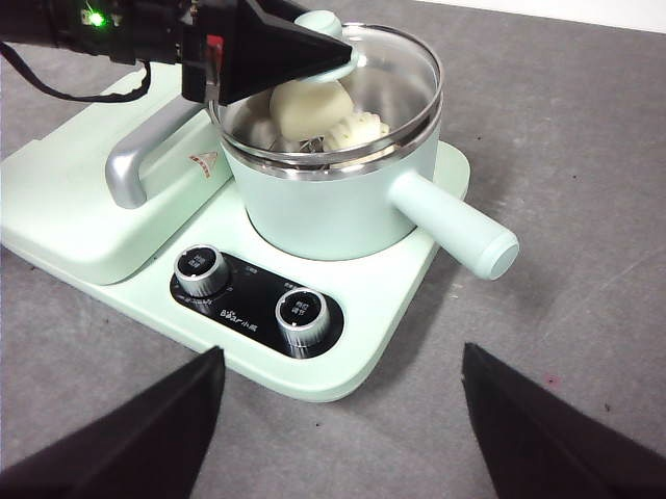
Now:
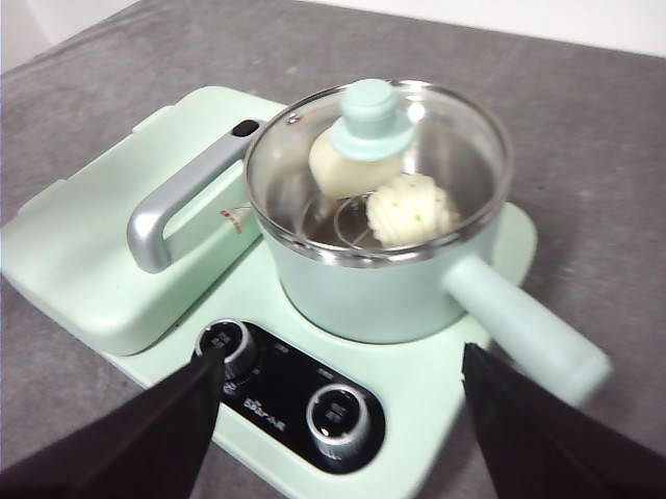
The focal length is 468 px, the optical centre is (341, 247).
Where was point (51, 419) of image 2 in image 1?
[39, 354]
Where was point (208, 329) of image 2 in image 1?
[184, 253]
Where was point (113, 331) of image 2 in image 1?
[98, 259]
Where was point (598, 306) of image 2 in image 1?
[528, 230]
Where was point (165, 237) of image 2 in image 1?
[141, 178]
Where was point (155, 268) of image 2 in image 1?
[132, 204]
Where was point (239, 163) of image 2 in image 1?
[204, 112]
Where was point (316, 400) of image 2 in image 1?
[283, 301]
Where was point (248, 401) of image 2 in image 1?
[223, 312]
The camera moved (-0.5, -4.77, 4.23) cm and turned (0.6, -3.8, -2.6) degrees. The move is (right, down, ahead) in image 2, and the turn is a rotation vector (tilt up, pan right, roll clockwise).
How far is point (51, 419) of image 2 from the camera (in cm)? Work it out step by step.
In image 1: (39, 354)
Lens distortion: small
With the camera's turn undone = (39, 354) rotated by (-0.6, 3.8, 2.6) degrees = (76, 342)
Parallax in y = 342 - 419 = -77 px
Pixels from centre = 342 - 247 = 95 px
Depth = (focal length × move down - pixels from centre × move ahead) / parallax = (468 × (-4.77) - 95 × 4.23) / (-77) = (-2232.36 - 401.85) / (-77) = -2634.21 / (-77) = 34.2 cm
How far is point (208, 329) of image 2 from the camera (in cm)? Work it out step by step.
In image 1: (184, 253)
Lens distortion: small
With the camera's turn undone = (184, 253) rotated by (-0.6, 3.8, 2.6) degrees = (218, 251)
Parallax in y = 251 - 329 = -78 px
Pixels from centre = 251 - 247 = 4 px
Depth = (focal length × move down - pixels from centre × move ahead) / parallax = (468 × (-4.77) - 4 × 4.23) / (-78) = (-2232.36 - 16.92) / (-78) = -2249.28 / (-78) = 28.8 cm
